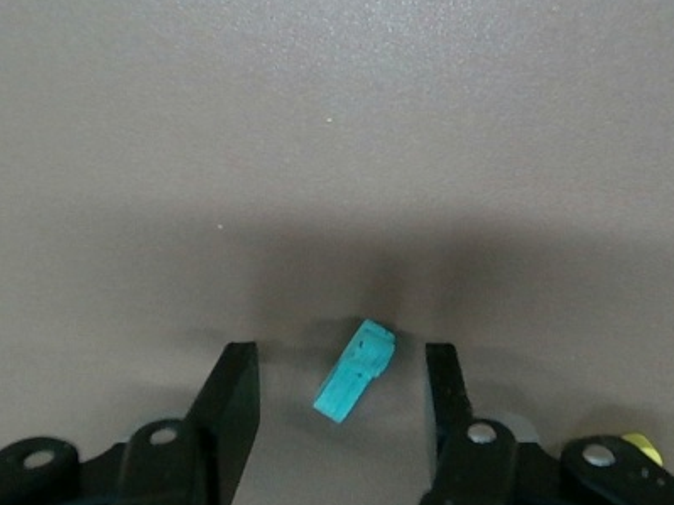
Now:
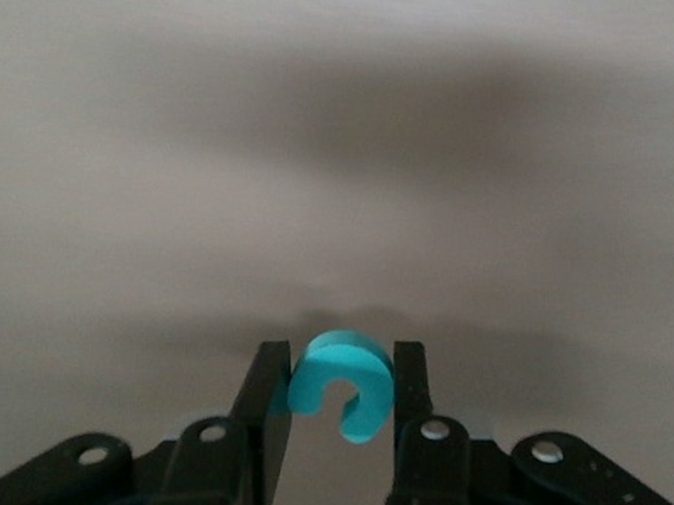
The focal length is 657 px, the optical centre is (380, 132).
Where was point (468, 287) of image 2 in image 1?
out of view
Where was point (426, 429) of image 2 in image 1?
on the gripper
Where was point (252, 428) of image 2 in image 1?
on the gripper
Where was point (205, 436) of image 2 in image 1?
on the gripper
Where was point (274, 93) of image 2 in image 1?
out of view
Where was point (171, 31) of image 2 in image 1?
out of view
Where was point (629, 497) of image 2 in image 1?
on the gripper
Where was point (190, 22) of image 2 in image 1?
out of view
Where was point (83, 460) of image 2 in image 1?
on the gripper
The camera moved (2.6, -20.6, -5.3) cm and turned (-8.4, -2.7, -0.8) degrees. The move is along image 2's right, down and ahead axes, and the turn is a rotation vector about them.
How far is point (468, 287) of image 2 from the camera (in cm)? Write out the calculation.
In image 1: out of view, so can't triangulate
Depth: about 18.3 cm
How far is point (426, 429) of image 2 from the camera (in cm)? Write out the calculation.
In image 1: it moves with the camera, so can't triangulate
Depth: about 11.7 cm
